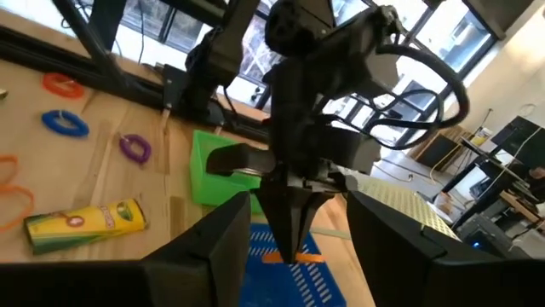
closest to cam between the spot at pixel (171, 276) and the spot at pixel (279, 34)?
The spot at pixel (171, 276) is closer.
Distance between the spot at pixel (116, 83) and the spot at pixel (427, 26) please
roughly 4.532 m
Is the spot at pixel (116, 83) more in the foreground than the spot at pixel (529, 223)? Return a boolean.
true
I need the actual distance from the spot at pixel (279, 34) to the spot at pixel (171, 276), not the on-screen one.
Just about 0.290 m.
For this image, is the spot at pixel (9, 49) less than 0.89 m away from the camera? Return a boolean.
true
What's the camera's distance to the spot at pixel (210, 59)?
Roughly 0.484 m from the viewpoint.
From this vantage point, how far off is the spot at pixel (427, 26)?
I'd say 3.917 m.
